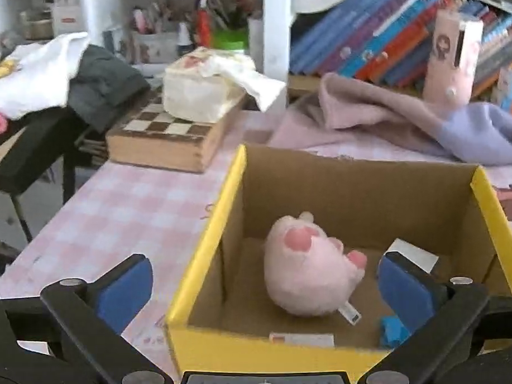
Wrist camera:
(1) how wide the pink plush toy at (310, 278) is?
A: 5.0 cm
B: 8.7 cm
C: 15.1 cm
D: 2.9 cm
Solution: B
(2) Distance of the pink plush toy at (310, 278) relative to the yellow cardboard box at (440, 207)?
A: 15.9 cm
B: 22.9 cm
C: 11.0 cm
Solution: A
